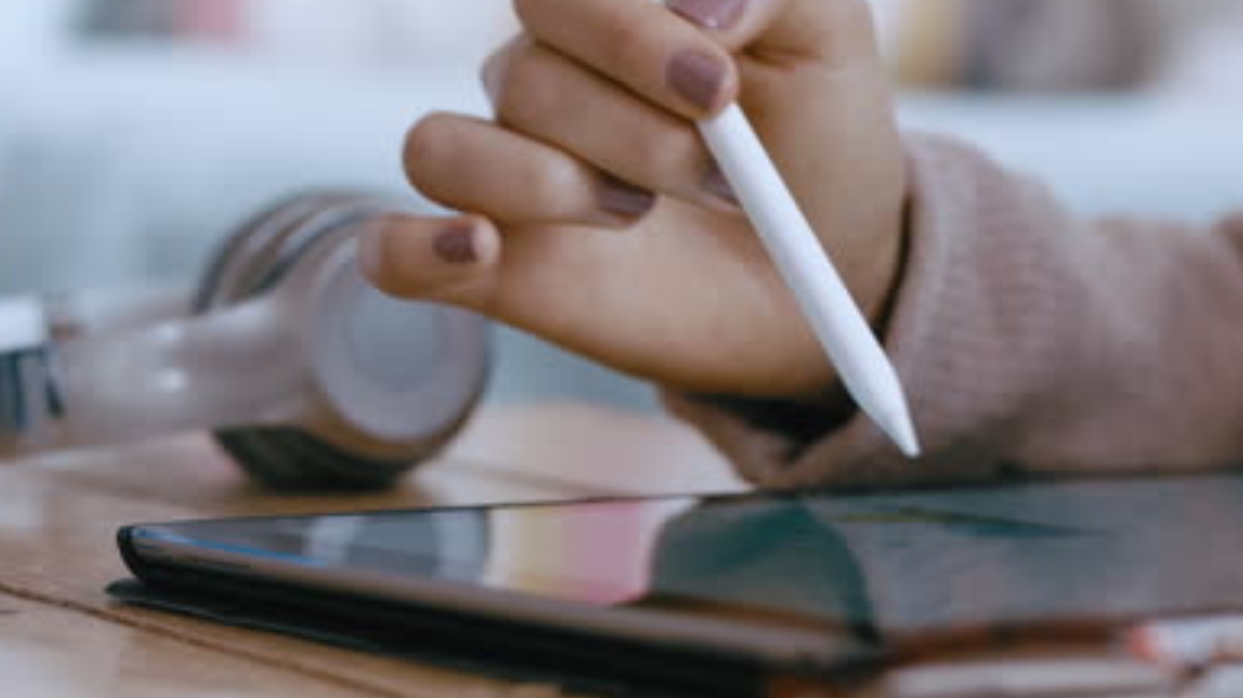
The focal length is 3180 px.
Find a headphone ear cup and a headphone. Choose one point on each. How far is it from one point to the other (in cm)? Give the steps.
Headphone ear cup: at (261, 277), depth ~ 82.3 cm
Headphone: at (212, 368), depth ~ 81.2 cm
Offset across the image ~ 2.6 cm
Depth offset = 82.3 - 81.2 = 1.1 cm
Straight-line distance = sqrt(offset across the image**2 + depth offset**2) = sqrt(2.6**2 + 1.1**2) = 2.8 cm
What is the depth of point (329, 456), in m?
0.82
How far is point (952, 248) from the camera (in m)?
0.84
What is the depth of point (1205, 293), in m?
0.94
